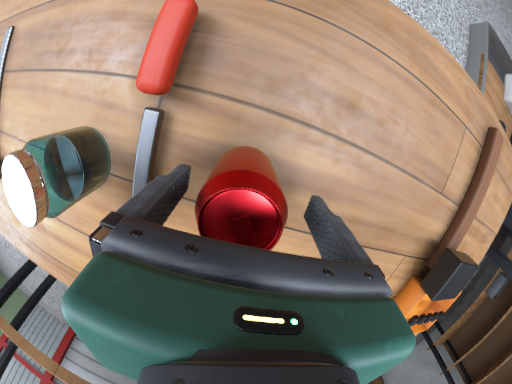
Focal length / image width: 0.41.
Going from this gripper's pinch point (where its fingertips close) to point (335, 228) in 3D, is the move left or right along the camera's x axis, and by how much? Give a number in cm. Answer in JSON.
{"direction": "right", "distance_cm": 6.0}

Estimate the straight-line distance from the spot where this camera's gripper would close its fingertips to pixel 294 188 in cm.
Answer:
8.2

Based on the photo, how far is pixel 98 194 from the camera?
0.246 metres

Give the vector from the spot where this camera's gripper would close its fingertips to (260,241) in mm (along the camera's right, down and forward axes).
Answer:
(8, 33, -48)

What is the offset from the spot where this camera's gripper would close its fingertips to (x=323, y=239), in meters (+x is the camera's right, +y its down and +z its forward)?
(0.054, 0.034, -0.043)

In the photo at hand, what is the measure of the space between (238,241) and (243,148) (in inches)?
3.99

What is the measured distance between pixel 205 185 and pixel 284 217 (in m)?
0.056

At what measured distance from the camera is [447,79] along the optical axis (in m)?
0.188

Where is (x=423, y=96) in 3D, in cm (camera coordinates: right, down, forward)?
(23.2, -13.2, 20.2)

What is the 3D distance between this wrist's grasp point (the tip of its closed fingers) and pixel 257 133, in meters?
0.075

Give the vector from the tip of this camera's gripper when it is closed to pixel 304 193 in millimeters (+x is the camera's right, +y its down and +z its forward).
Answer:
(65, 2, 67)

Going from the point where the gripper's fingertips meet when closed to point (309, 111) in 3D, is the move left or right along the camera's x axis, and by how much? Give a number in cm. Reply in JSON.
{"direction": "right", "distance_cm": 6.5}

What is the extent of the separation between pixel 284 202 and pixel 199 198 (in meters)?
0.056

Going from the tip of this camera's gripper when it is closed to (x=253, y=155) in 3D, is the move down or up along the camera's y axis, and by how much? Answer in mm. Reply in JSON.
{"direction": "up", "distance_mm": 32}

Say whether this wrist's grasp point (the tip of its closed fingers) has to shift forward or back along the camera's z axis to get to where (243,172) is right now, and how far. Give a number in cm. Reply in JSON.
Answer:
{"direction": "back", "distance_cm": 5.5}

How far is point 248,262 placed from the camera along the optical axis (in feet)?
0.221

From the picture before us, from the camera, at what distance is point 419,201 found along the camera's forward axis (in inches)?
10.35

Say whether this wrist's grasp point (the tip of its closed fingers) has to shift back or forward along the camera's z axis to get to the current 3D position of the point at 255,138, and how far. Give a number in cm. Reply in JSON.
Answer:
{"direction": "forward", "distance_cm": 4.0}

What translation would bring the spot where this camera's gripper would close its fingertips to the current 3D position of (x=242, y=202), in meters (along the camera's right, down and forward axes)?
(-0.003, 0.006, -0.060)

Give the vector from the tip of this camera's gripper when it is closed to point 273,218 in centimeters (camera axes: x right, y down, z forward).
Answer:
(1.6, 1.7, -5.5)
